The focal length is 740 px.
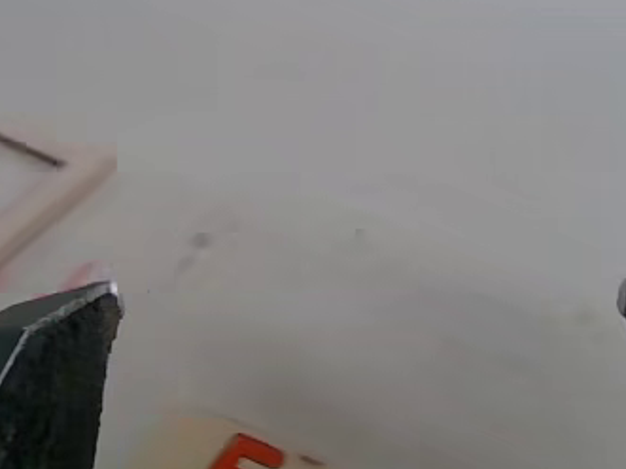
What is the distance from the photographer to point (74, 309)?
87 mm

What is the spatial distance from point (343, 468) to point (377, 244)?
6.0cm

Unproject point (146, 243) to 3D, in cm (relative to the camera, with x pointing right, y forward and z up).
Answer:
(-4.2, 18.3, -0.2)

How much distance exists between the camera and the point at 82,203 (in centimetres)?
19.2

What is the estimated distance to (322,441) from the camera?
0.146m

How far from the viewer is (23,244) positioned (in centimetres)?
18.2

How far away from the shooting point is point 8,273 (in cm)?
17.5

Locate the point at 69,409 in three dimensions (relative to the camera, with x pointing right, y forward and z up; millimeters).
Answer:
(-28, 82, -20)

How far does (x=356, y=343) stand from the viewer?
162mm

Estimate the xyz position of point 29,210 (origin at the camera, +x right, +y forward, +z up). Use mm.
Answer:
(-73, 188, 6)

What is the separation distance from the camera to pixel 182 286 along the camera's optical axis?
173 mm

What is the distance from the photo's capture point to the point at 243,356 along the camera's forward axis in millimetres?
159

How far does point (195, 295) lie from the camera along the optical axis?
0.171 meters
